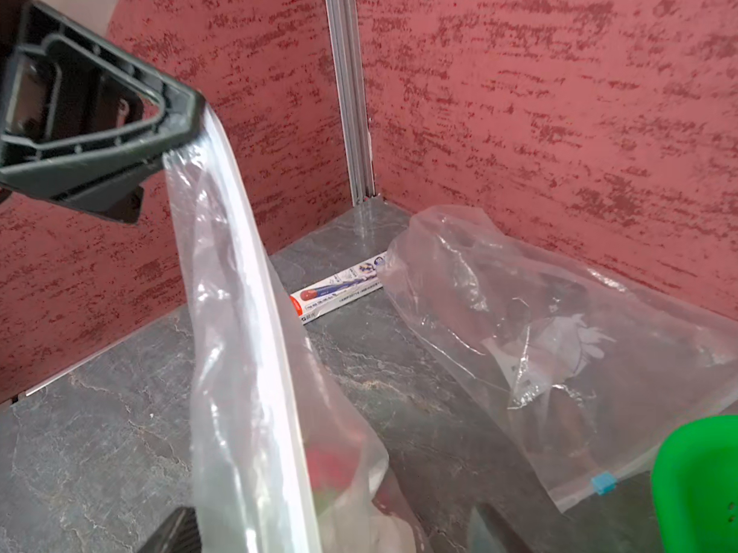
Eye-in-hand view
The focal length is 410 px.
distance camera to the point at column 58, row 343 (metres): 0.566
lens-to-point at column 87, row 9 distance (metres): 0.177
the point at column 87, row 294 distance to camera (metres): 0.567
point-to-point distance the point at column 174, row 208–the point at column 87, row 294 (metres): 0.549
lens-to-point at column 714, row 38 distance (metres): 0.355
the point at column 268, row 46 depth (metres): 0.611
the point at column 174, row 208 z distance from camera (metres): 0.146
